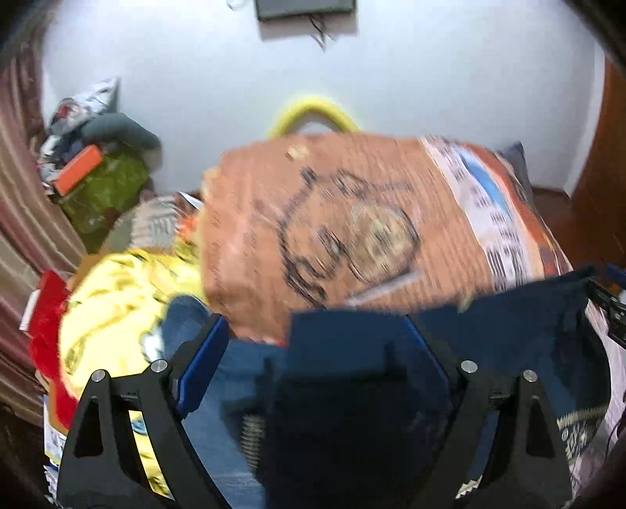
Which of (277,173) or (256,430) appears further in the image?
(277,173)

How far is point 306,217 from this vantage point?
32.7 centimetres

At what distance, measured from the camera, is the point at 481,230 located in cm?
30.2

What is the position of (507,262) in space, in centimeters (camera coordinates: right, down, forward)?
(28.6, 1.6, 26.9)

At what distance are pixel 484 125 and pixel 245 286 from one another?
4.677ft

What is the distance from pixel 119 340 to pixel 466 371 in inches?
13.75

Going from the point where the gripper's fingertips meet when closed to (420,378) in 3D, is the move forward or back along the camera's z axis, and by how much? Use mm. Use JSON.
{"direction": "back", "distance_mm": 51}

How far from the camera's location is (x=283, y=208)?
323 mm

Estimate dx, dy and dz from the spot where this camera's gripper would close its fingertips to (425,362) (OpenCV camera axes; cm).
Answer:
(4.4, 0.9, -5.1)

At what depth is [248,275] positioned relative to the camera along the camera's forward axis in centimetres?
29.6

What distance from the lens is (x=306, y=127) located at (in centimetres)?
103.9

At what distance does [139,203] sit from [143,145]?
33.0cm

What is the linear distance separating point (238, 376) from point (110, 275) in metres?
0.307

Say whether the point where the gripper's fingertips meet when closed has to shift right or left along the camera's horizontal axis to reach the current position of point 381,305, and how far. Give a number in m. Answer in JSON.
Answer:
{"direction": "right", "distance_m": 0.093}

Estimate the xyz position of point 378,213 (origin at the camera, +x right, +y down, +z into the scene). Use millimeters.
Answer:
(101, -59, 364)

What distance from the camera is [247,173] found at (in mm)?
353

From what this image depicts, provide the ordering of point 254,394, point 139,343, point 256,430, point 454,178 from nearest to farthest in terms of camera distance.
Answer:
point 256,430
point 254,394
point 139,343
point 454,178

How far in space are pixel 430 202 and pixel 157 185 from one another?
1.534 m

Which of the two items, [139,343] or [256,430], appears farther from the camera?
[139,343]

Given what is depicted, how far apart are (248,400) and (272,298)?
154 millimetres

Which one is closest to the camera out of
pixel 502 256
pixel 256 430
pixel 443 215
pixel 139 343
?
pixel 256 430

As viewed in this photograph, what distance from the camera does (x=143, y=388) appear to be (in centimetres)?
5.4

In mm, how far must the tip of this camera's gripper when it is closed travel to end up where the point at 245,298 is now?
189

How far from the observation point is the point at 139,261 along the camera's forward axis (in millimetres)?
363

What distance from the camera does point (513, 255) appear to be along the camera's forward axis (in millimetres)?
276

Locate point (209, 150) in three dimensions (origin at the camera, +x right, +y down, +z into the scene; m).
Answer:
(-0.559, -0.548, 1.125)
